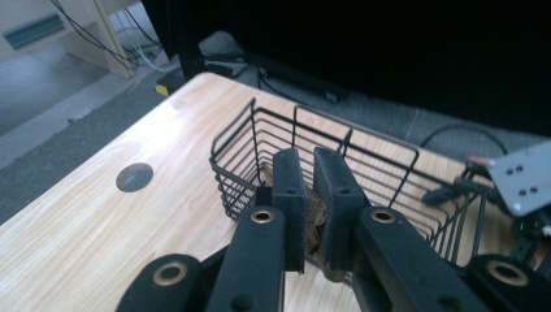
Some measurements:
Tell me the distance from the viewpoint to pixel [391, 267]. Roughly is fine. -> 0.05 meters
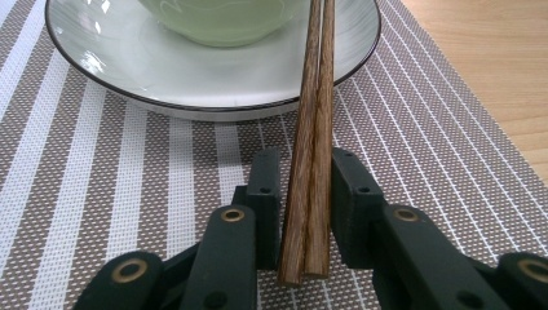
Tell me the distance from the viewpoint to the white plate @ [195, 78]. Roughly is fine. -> 0.15 meters
